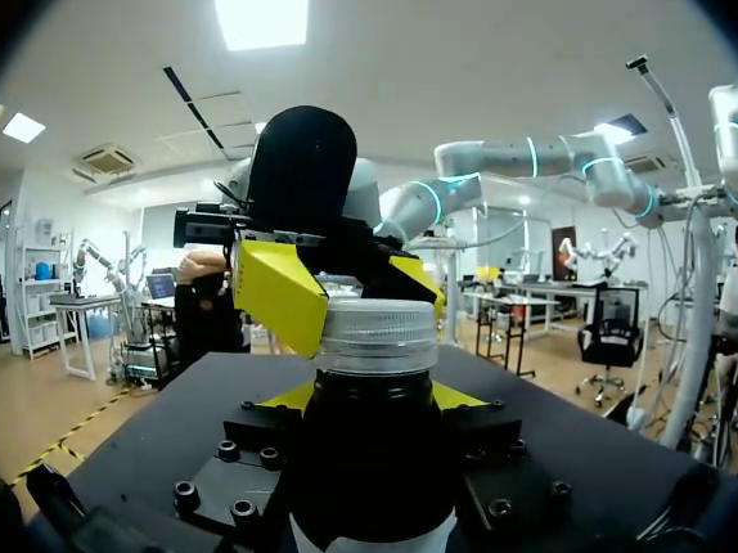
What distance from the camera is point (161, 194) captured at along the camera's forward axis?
3.181 meters

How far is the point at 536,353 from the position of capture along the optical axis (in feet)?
9.495

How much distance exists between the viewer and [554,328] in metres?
3.809

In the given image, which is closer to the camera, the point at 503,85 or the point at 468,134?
the point at 503,85

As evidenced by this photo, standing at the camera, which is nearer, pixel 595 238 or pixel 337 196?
pixel 337 196

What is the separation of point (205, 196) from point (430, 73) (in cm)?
359.8

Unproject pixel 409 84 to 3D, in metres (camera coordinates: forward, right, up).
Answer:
(1.678, 0.311, 1.457)

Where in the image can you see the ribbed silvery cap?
(378,336)

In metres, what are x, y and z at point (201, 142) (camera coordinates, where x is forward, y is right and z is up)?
(2.216, -1.760, 1.418)

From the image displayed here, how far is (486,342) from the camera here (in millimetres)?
3377

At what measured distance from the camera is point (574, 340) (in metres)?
3.157

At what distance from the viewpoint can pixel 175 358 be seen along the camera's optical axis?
190.4cm

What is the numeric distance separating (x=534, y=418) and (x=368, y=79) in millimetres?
2129

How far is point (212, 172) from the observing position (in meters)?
2.819

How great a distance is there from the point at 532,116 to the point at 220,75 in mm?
2622

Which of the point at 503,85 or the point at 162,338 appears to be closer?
the point at 503,85

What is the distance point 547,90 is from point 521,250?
3.050m

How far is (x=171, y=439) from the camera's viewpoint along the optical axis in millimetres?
245
